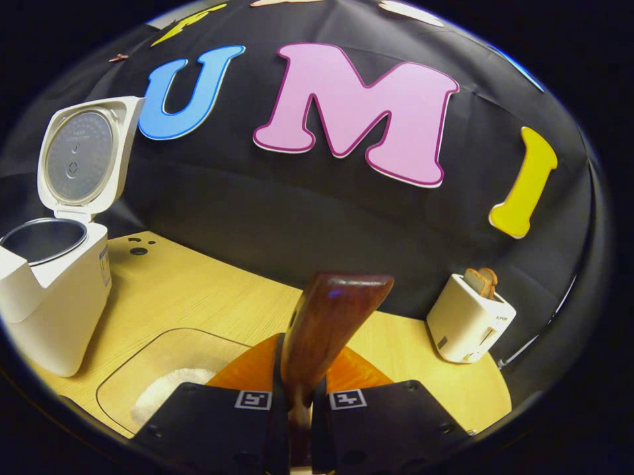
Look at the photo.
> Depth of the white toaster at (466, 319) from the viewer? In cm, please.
around 30.8 cm
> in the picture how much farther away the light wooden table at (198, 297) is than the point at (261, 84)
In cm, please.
around 7.2 cm
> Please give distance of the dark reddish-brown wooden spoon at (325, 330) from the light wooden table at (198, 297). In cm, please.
around 40.7 cm
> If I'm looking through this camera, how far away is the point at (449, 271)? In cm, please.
around 43.4 cm
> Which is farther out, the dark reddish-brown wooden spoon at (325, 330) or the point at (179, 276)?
the point at (179, 276)
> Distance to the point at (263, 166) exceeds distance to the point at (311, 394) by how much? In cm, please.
around 32.0 cm
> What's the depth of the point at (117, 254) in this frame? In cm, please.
around 38.7 cm
